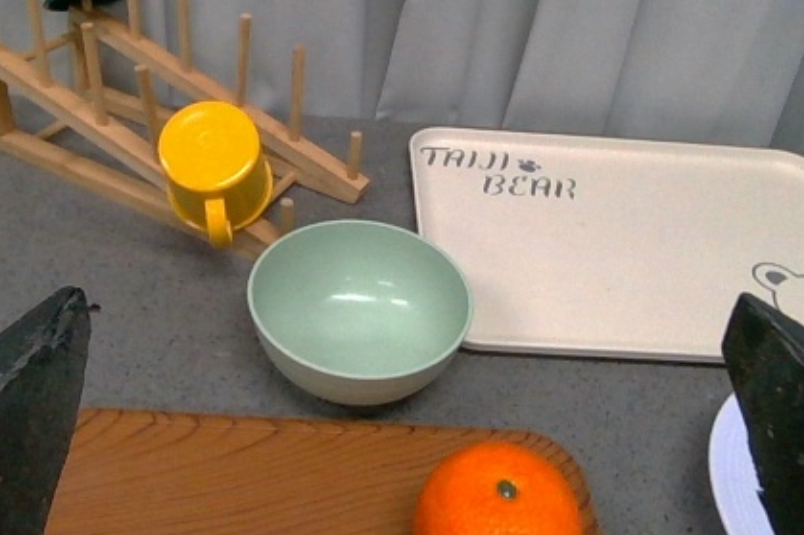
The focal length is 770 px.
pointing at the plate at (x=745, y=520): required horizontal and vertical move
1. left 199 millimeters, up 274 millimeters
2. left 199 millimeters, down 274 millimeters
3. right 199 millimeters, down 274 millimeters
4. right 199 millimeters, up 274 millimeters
3
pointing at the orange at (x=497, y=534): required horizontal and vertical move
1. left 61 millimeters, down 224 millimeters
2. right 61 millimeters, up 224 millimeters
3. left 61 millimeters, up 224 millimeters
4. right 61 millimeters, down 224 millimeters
4
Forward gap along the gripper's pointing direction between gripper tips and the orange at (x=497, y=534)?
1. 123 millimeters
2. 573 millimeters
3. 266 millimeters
1
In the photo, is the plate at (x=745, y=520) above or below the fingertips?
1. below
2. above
1
